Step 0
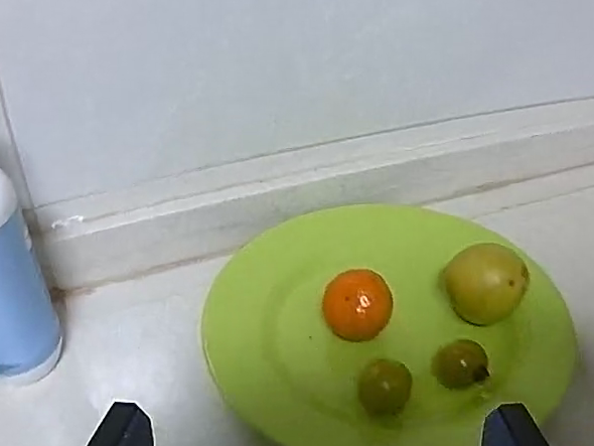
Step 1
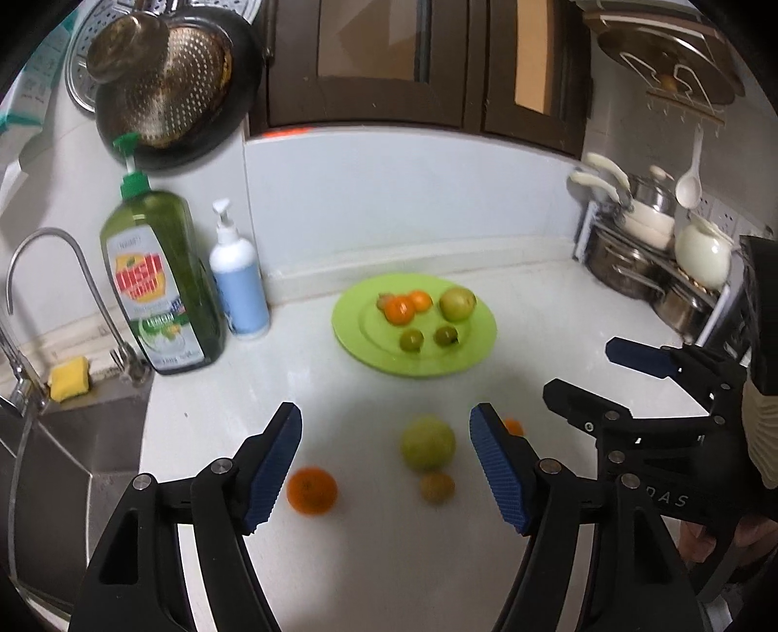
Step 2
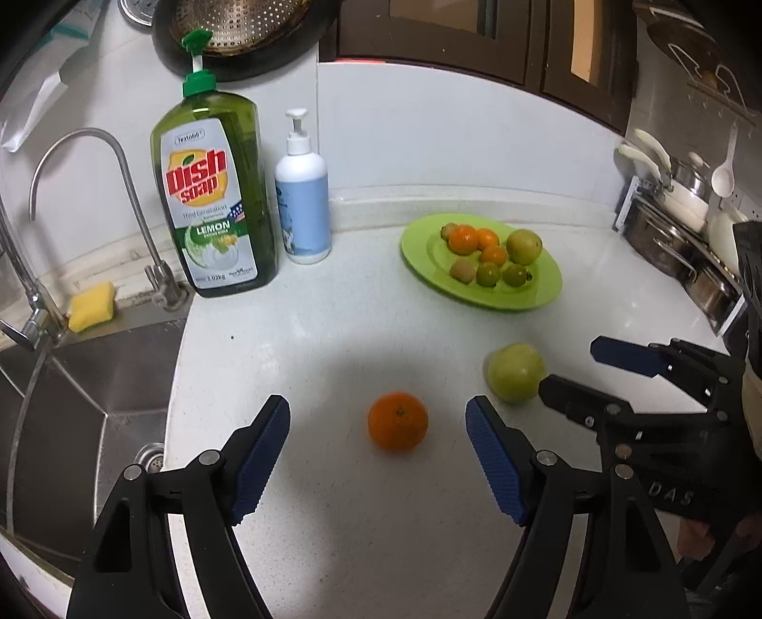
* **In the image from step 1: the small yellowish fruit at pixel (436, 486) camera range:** 21.5 cm
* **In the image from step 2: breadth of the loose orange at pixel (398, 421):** 4.1 cm
